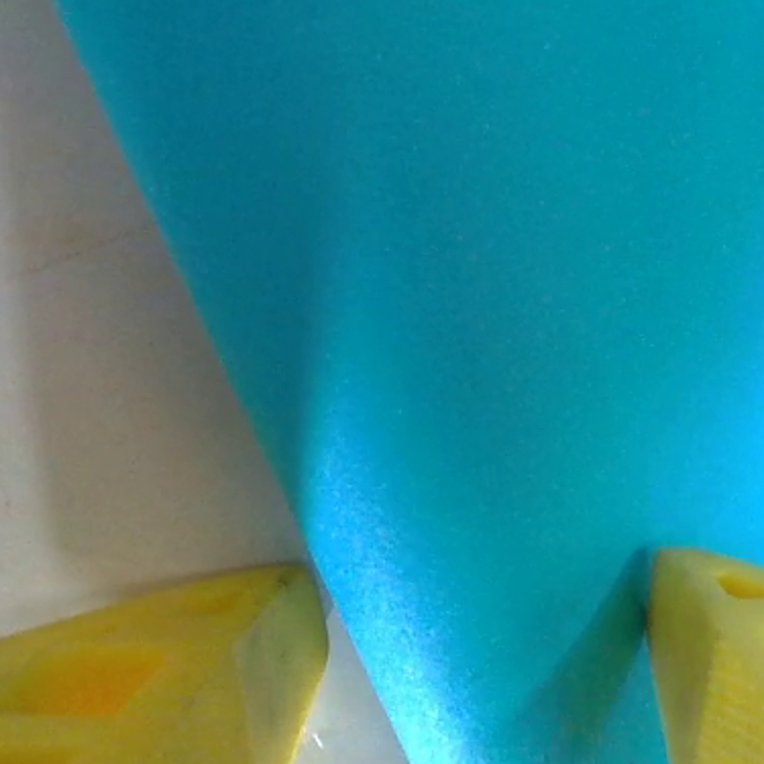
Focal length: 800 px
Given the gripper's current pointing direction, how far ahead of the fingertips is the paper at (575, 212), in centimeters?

1.1

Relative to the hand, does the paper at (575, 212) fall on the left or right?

right

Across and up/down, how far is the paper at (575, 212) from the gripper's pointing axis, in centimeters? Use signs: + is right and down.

1.1, -4.3

